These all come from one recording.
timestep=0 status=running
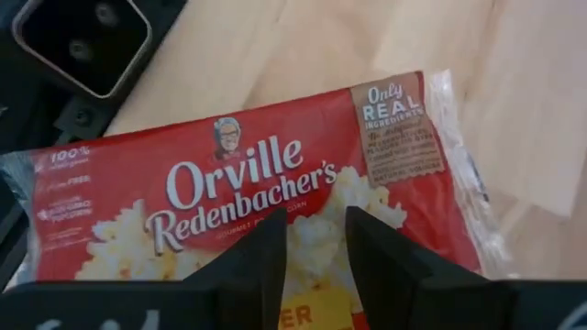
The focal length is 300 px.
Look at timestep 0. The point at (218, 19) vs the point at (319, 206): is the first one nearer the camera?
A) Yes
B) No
B
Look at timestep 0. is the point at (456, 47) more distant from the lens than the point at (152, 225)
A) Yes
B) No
A
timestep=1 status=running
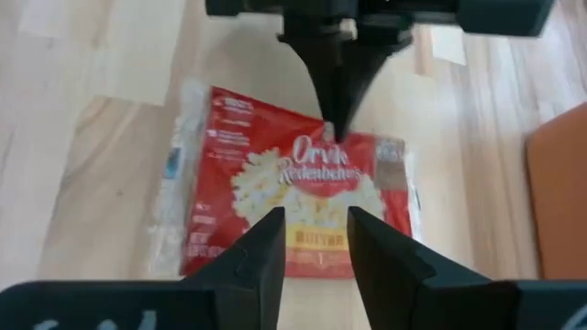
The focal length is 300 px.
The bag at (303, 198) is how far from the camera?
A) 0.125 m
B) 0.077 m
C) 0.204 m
C
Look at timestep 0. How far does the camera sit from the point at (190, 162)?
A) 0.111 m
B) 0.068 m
A
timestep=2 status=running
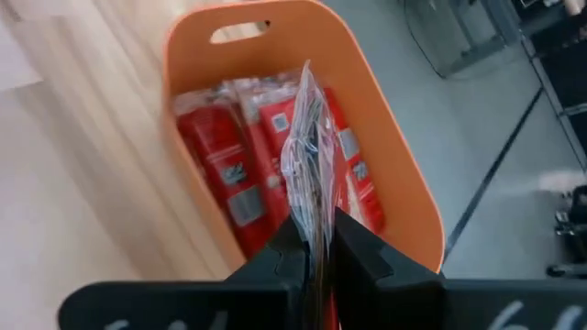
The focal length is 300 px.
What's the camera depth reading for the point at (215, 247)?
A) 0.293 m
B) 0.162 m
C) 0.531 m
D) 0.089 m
A
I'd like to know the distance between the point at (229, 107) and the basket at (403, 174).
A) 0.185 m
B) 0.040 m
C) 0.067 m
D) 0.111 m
A
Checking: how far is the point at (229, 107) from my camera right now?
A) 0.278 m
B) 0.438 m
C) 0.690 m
A
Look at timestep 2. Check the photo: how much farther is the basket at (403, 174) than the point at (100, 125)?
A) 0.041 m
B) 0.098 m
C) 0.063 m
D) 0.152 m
A
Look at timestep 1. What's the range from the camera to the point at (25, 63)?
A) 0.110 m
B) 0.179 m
B
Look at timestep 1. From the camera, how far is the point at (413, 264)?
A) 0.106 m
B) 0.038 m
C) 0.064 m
C
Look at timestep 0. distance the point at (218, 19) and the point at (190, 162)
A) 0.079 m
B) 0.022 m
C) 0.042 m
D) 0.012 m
A
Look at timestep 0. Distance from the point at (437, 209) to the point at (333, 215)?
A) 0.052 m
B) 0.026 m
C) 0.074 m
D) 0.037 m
D
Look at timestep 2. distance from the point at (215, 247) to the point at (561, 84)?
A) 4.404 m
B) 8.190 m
A
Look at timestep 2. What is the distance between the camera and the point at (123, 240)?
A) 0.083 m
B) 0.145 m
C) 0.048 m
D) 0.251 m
D
